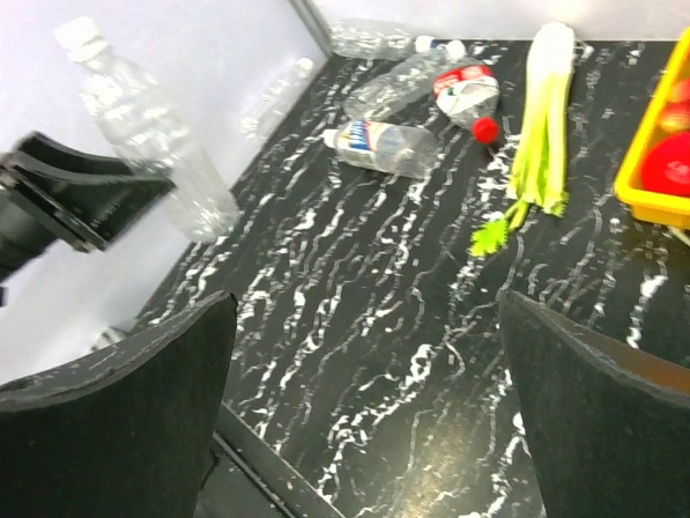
Horizontal direction the bottle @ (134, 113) must be moved in the image to align with the gripper: right.
If the robot picked up the yellow tray @ (689, 214), it would carry it to the bottle by moving it to the left in the frame.
Shifting the white cap @ (81, 35) onto where the bottle @ (134, 113) is means going, along the camera's axes, 1 inch right, 2 inches down and 1 inch forward.
The way the yellow tray @ (689, 214) must go, vertically in the frame, to land at the white cap @ (81, 35) is up.
